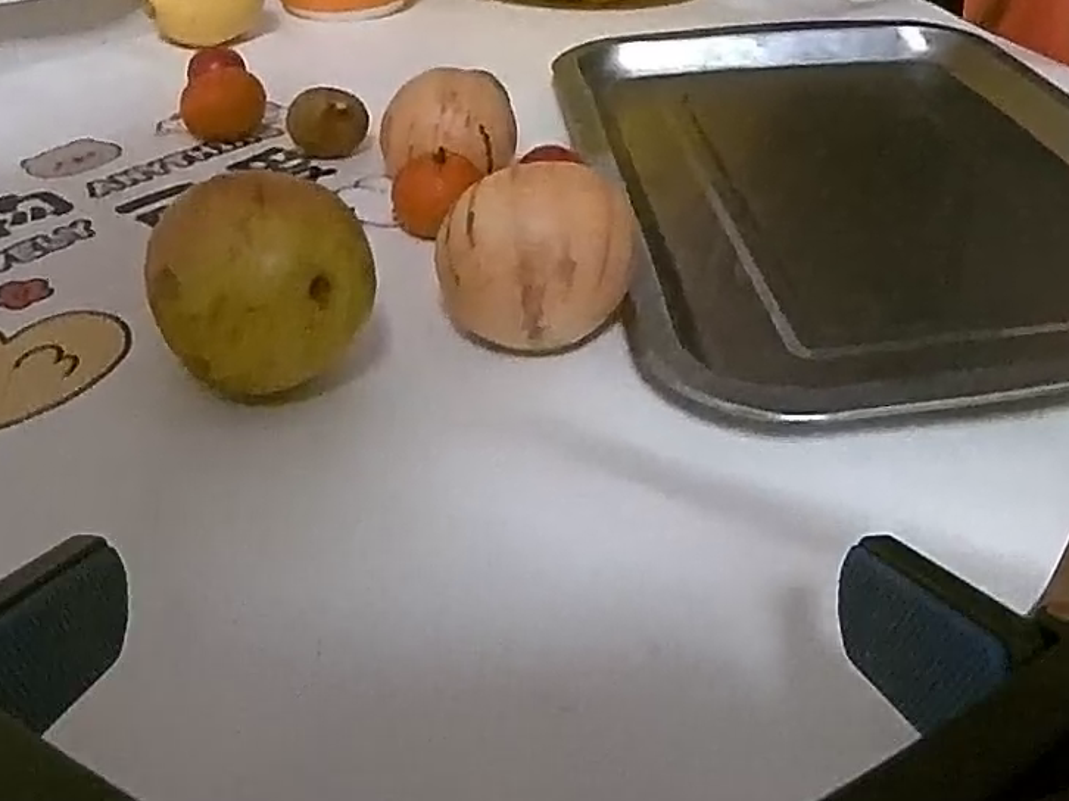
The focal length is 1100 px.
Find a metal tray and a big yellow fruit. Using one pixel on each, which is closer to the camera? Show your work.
Metal tray: at (882, 220), depth ≈ 34.2 cm
Big yellow fruit: at (261, 280), depth ≈ 22.8 cm
Comparison: 22.8 < 34.2
Answer: big yellow fruit
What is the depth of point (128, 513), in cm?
21.8
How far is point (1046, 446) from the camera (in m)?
0.239
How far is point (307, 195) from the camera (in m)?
0.240
